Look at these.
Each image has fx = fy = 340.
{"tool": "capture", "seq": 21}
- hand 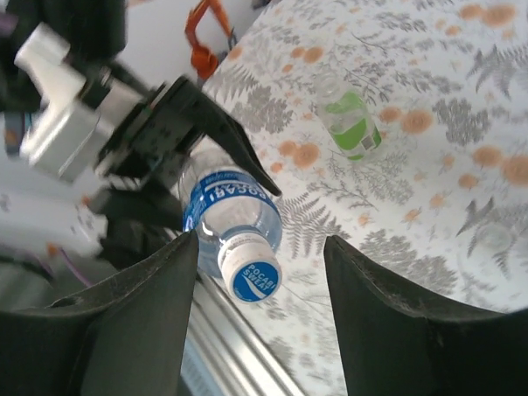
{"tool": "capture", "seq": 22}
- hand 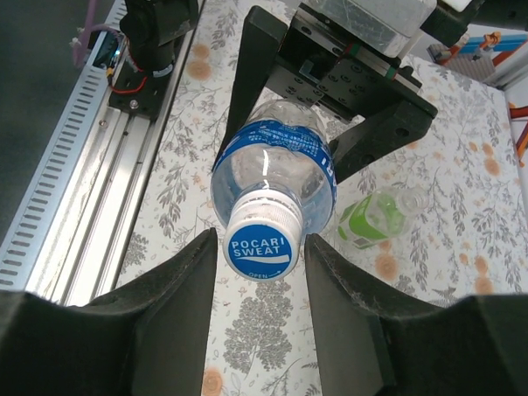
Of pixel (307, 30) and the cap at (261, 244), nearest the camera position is the cap at (261, 244).
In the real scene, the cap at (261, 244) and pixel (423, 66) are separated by 78 centimetres, point to point.
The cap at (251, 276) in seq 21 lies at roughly 17 centimetres from the camera.
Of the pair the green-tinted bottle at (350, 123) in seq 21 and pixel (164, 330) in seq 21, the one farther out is the green-tinted bottle at (350, 123) in seq 21.
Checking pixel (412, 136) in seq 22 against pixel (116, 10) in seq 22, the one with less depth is pixel (412, 136) in seq 22.
